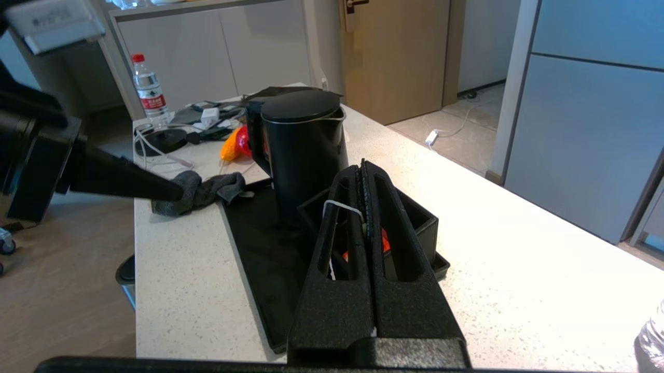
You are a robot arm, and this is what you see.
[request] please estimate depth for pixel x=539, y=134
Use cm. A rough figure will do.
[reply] 146cm
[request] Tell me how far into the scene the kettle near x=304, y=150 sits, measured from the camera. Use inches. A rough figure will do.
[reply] 19in
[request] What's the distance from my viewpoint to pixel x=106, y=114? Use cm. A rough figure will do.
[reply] 388cm
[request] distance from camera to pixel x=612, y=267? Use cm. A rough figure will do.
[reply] 42cm
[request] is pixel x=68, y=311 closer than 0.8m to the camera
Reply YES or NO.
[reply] NO
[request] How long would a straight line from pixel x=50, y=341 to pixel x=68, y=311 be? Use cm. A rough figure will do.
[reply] 15cm
